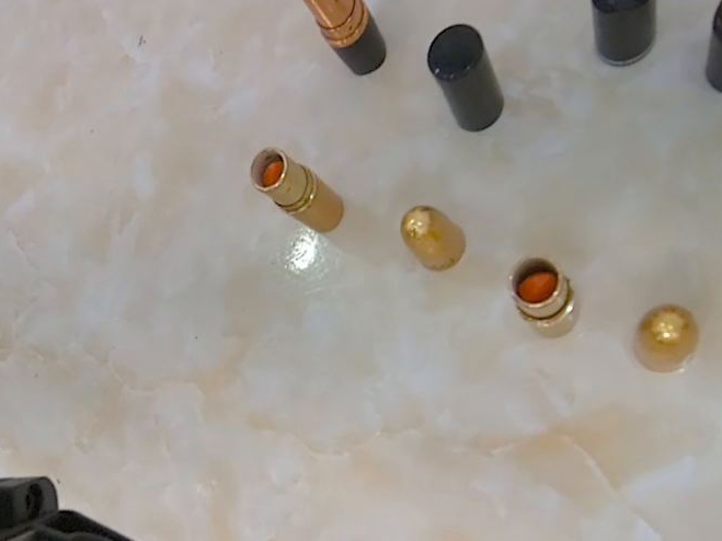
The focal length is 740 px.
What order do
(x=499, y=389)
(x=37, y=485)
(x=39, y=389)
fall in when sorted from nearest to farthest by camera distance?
(x=37, y=485), (x=499, y=389), (x=39, y=389)

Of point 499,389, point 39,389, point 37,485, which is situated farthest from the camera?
point 39,389

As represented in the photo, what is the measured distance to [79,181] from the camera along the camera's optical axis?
398mm

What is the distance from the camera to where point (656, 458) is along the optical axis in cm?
27.9

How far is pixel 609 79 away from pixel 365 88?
0.326ft

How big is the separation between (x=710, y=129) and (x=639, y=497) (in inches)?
4.96

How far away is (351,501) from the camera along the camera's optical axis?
0.31 metres

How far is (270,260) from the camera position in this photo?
34.8 centimetres

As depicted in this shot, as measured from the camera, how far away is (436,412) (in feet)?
1.01

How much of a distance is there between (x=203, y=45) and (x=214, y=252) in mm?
102

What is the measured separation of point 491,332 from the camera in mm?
307

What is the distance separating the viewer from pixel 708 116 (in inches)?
11.89

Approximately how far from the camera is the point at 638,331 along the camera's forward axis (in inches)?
10.34

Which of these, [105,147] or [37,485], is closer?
[37,485]

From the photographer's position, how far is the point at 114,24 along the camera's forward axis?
0.41 meters

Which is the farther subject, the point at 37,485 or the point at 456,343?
the point at 456,343

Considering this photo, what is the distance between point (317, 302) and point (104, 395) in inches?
4.92

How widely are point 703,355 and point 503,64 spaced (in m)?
0.13

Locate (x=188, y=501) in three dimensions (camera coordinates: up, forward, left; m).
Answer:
(-0.103, 0.334, 0.083)

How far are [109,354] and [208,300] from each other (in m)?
0.06

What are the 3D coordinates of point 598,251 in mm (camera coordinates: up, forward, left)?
(4, 302, -86)

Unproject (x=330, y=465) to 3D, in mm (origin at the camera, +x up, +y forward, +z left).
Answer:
(-80, 316, 15)
